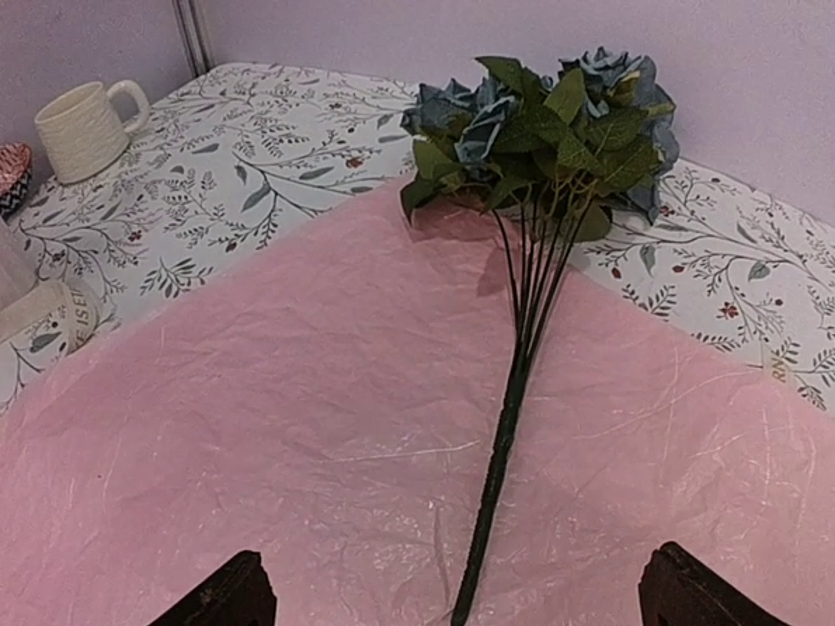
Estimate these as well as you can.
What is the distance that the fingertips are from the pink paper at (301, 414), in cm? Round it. 17 cm.
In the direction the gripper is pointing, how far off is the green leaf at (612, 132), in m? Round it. 0.24 m.
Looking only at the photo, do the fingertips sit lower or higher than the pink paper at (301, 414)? Lower.
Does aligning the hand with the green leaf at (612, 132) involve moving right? Yes.
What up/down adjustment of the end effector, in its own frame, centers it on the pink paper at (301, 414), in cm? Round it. Down: 5 cm.
